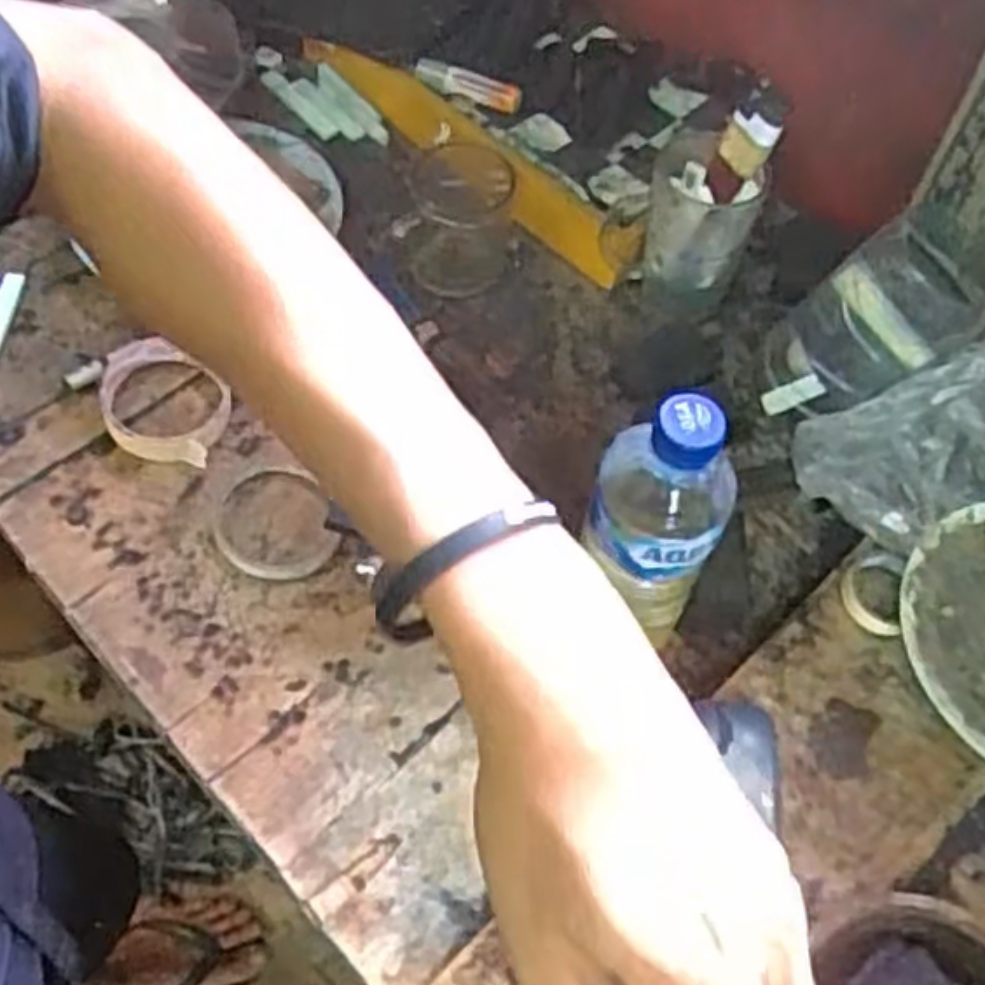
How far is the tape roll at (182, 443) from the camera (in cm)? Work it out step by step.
Endpoints: (99, 403), (232, 403)
True size ≈ 8.9 cm
Size in pixels = 232 - 99 = 133 px
Focal length ≈ 1120 px
Distance = focal length × true size / size in pixels = 1120 × 8.9 / 133 = 74.9 cm
